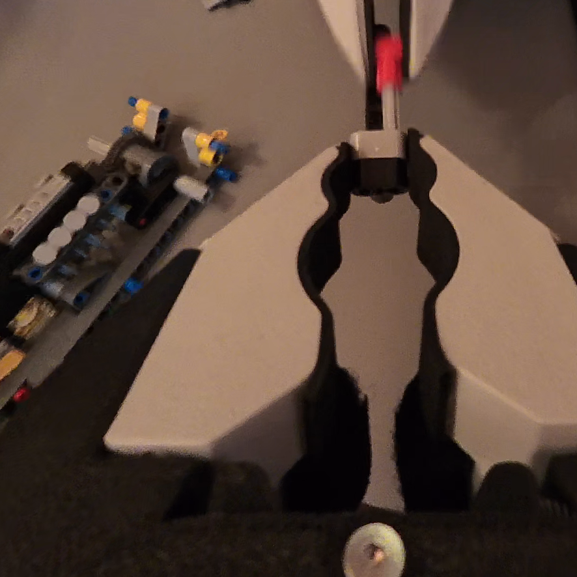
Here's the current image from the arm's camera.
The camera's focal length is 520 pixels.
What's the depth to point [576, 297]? Somewhere near 0.08 m.
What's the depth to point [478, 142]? Somewhere near 0.22 m.
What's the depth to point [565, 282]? Somewhere near 0.08 m.
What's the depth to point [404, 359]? Somewhere near 0.20 m.
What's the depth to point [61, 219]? Somewhere near 0.24 m.
